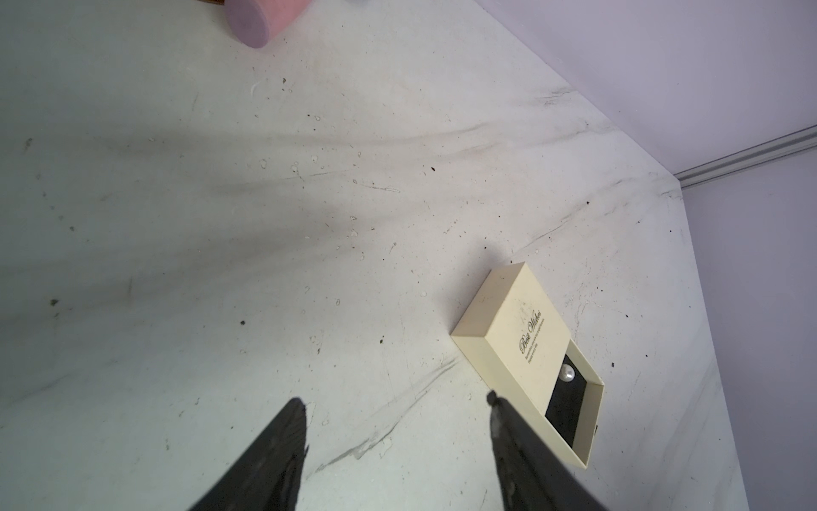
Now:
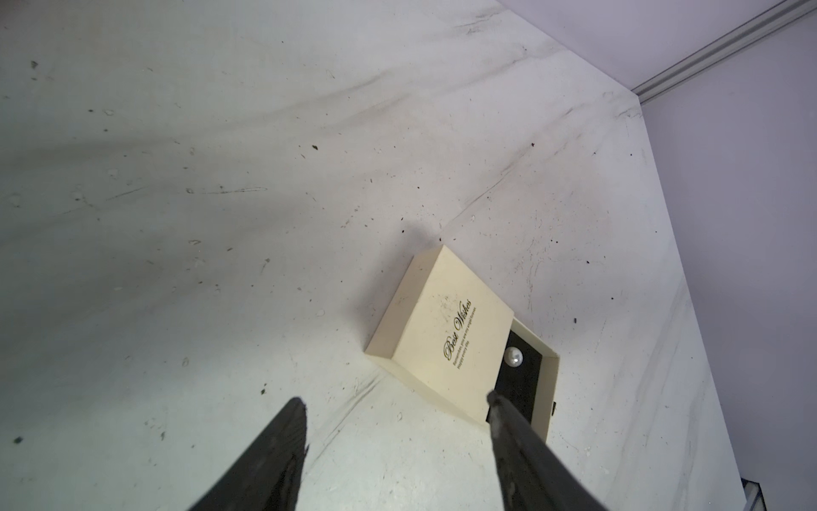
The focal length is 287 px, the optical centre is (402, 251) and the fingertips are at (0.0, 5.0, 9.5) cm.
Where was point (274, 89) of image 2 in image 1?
[412, 121]
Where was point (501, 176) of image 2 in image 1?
[560, 223]
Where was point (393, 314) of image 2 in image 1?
[477, 308]
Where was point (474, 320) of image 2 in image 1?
[542, 329]
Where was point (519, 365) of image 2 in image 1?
[570, 381]
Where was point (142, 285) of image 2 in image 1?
[320, 239]
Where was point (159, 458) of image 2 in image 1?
[315, 366]
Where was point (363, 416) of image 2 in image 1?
[443, 386]
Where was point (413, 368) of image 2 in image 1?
[498, 349]
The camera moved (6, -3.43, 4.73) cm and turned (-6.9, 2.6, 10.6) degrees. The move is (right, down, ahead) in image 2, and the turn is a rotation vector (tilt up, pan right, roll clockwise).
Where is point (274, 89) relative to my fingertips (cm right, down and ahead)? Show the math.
Match in image 1: (412, 121)
Lens distortion: small
Without the rotation = (412, 121) rotated by (6.9, -2.6, -10.6) degrees = (370, 78)
Disparity in x = 370 - 274 = 96 px
Pixels from centre = 370 - 402 = -32 px
Depth = (focal length · move right - pixels from centre · move ahead) / disparity = (287 · 6 - (-32) · 4.73) / 96 = (1722 - (-151.36)) / 96 = 1873.36 / 96 = 19.5 cm
Right of the camera ≈ -8.7 cm
Down from the camera ≈ -10.4 cm
Offset = (right, down, depth) - fingertips = (-8.7, -10.4, 19.5) - (0.0, 5.0, 9.5) = (-8.7, -15.4, 10.0) cm
Is that point where the fingertips would close? no
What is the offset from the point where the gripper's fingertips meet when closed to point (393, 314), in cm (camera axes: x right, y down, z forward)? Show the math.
Match in image 1: (477, 308)
Lens distortion: small
Without the rotation = (477, 308) rotated by (6.9, -2.6, -10.6) degrees = (468, 259)
Disparity in x = 468 - 393 = 75 px
Pixels from centre = 468 - 402 = 66 px
Depth = (focal length · move right - pixels from centre · move ahead) / disparity = (287 · 6 - 66 · 4.73) / 75 = (1722 - 312.18) / 75 = 1409.82 / 75 = 18.8 cm
Right of the camera ≈ -0.6 cm
Down from the camera ≈ 3.8 cm
Offset = (right, down, depth) - fingertips = (-0.6, 3.8, 18.8) - (0.0, 5.0, 9.5) = (-0.6, -1.2, 9.3) cm
Is that point where the fingertips would close? no
